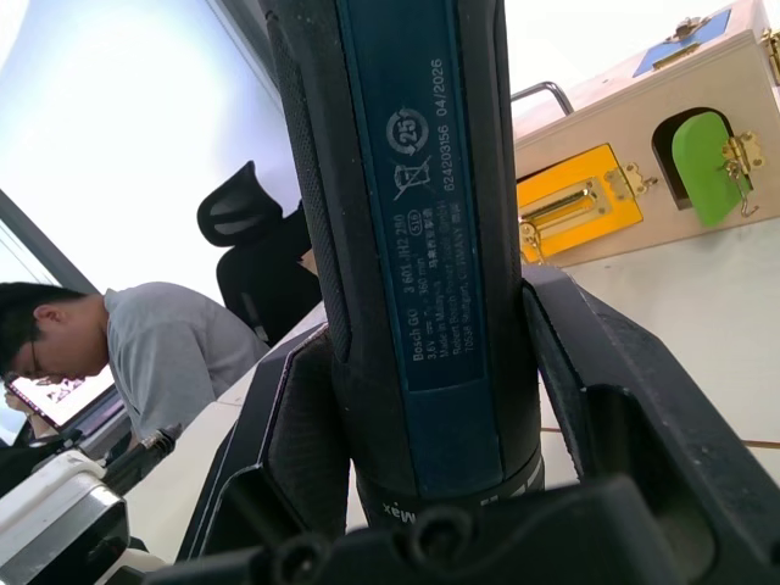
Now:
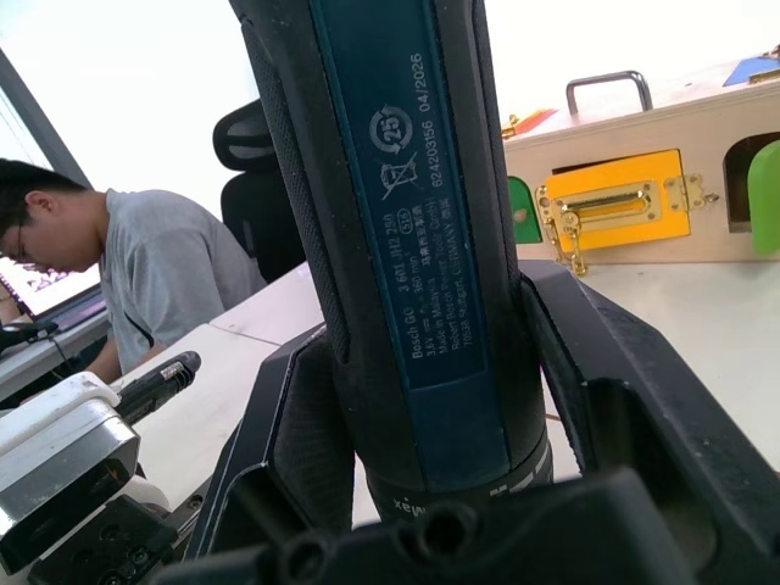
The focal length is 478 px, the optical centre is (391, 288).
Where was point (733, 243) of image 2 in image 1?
[683, 220]
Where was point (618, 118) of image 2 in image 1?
[547, 126]
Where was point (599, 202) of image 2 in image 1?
[549, 208]
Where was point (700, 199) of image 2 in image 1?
[641, 185]
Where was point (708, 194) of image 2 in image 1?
[648, 178]
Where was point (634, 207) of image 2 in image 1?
[583, 206]
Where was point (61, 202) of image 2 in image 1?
[67, 311]
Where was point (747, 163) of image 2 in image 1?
[669, 145]
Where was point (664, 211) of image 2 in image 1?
[613, 203]
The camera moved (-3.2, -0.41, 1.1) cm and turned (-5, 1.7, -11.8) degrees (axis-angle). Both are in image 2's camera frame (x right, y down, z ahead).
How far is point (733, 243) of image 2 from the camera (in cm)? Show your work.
In image 1: (683, 220)
Lens distortion: small
Without the rotation = (683, 220) rotated by (5, -1.7, 11.8) degrees = (679, 238)
Disparity in x = 679 − 733 = -54 px
Pixels from centre = 679 − 391 = 288 px
Depth = (focal length × move right − pixels from centre × move ahead) / disparity = (478 × (-3.2) − 288 × 1.1) / (-54) = (-1529.6 − 316.8) / (-54) = -1846.4 / (-54) = 34.2 cm
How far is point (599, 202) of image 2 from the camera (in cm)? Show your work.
In image 1: (549, 208)
Lens distortion: small
Without the rotation = (549, 208) rotated by (5, -1.7, 11.8) degrees = (553, 199)
Disparity in x = 553 − 599 = -46 px
Pixels from centre = 553 − 391 = 162 px
Depth = (focal length × move right − pixels from centre × move ahead) / disparity = (478 × (-3.2) − 162 × 1.1) / (-46) = (-1529.6 − 178.2) / (-46) = -1707.8 / (-46) = 37.1 cm
